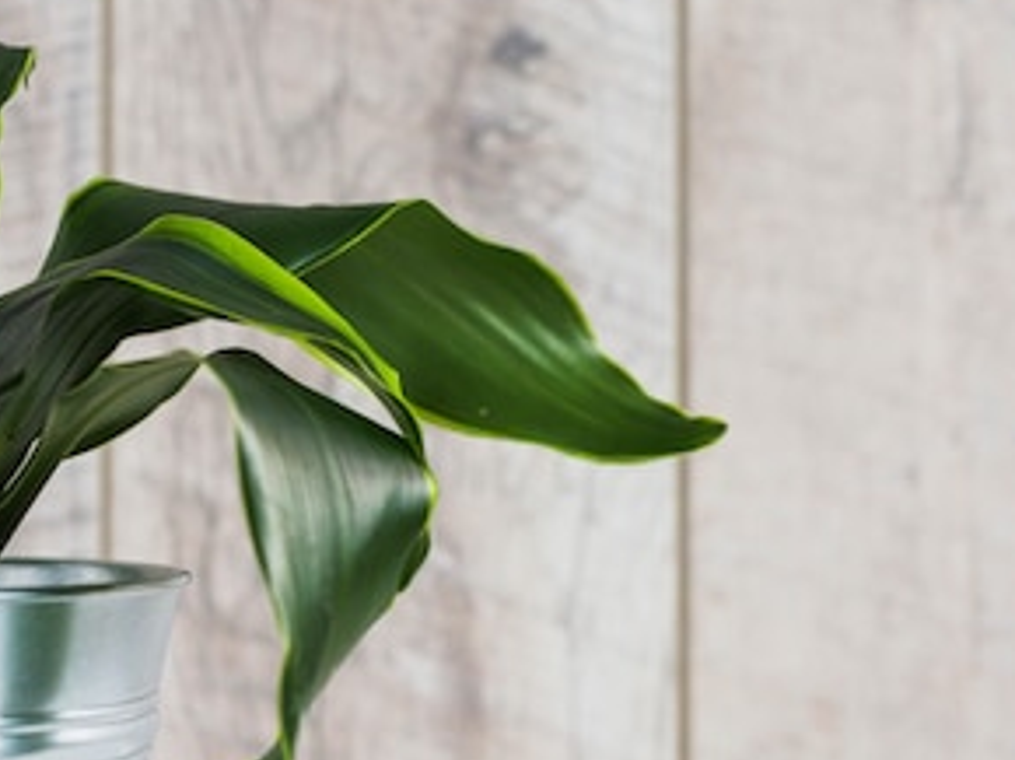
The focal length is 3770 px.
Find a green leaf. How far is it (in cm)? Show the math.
Position in the image: (435, 313)
Opposite edges: (99, 180), (715, 432)
Size in pixels = sqrt((715 - 99)^2 + (432 - 180)^2) = 666 px
Physical size ≈ 13.4 cm
Depth = focal length * physical size / size in pixels = 3770 * 13.4 / 666 = 75.9 cm
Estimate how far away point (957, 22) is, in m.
1.068
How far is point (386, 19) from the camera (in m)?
1.055
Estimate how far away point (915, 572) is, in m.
1.064
